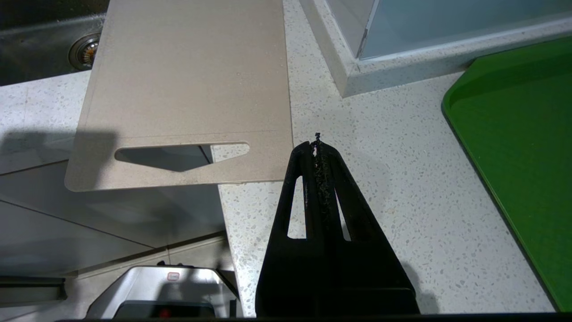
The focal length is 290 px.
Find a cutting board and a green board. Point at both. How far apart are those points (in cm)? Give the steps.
Cutting board: at (187, 87), depth: about 35.4 cm
Green board: at (507, 102), depth: about 35.1 cm
Offset in the image plane: about 39.8 cm
Depth offset = 35.4 - 35.1 = 0.3 cm
Total distance = sqrt(offset in the image plane^2 + depth offset^2) = sqrt(39.8^2 + 0.3^2) = 39.8 cm
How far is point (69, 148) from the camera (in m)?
0.336
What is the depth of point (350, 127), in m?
0.335
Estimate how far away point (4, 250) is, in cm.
64.2
